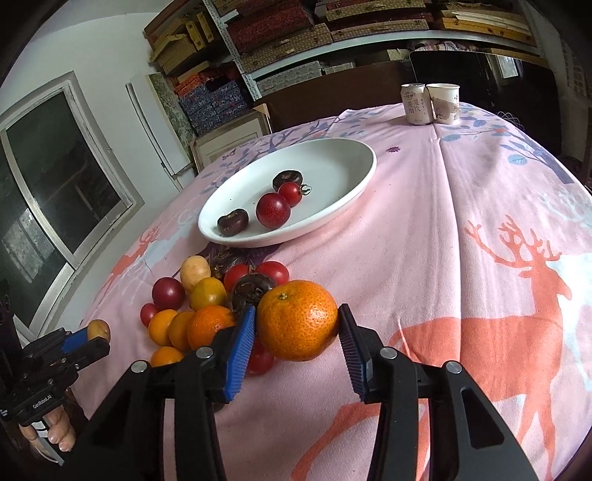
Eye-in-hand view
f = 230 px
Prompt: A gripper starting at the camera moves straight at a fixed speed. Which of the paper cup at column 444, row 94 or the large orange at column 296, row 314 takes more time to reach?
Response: The paper cup.

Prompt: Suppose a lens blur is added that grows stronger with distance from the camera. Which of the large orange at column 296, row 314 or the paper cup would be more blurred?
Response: The paper cup.

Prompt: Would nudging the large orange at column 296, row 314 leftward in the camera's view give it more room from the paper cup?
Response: Yes.

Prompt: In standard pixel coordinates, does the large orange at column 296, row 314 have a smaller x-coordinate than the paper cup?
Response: Yes.

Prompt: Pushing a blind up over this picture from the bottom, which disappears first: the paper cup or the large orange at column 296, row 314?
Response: The large orange.

